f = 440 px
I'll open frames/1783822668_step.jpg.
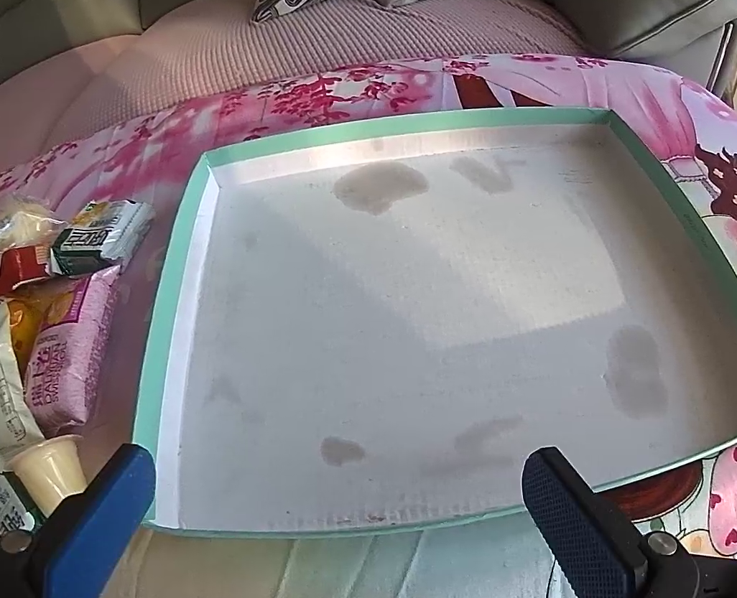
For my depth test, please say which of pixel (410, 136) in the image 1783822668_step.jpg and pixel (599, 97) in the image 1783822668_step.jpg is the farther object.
pixel (599, 97) in the image 1783822668_step.jpg
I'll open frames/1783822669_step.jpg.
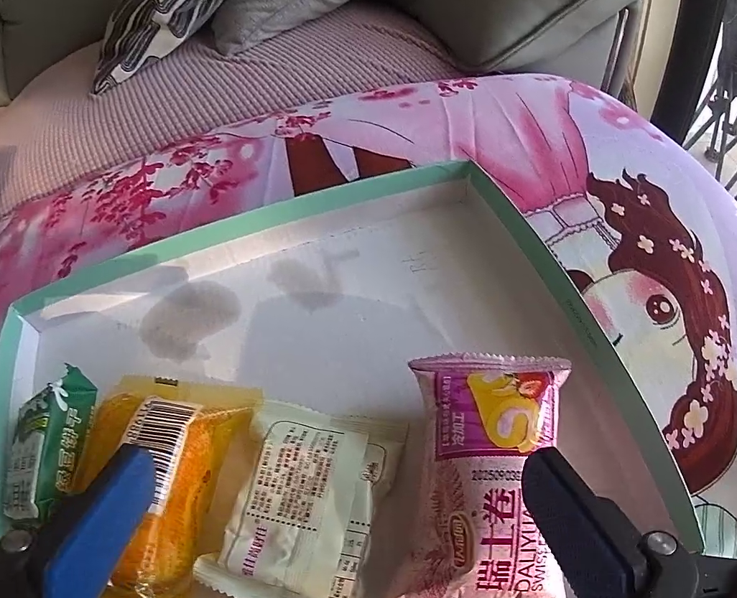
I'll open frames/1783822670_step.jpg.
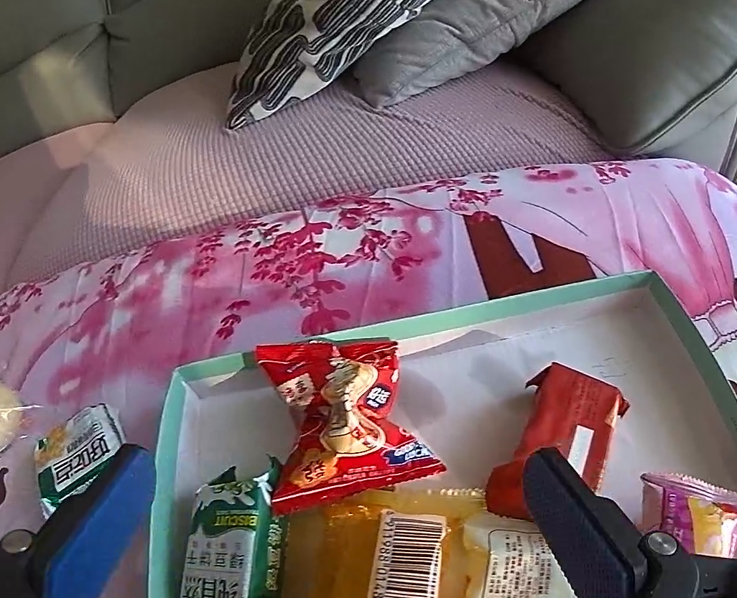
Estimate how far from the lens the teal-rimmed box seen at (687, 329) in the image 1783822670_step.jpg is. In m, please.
0.203 metres
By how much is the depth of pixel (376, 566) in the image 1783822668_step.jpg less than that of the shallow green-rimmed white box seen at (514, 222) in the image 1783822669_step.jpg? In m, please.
0.071 metres
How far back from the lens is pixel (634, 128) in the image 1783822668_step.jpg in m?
0.292 metres
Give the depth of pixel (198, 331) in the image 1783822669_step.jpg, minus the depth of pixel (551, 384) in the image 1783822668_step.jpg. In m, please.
0.033 metres
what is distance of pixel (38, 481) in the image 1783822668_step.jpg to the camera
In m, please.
0.150 metres
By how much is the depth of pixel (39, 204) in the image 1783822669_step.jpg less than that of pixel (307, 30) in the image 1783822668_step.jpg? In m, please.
0.137 metres
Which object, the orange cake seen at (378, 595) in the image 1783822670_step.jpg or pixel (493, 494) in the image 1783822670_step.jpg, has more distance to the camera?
pixel (493, 494) in the image 1783822670_step.jpg
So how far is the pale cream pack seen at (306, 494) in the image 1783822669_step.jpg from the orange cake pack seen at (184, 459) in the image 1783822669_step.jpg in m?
0.046 metres
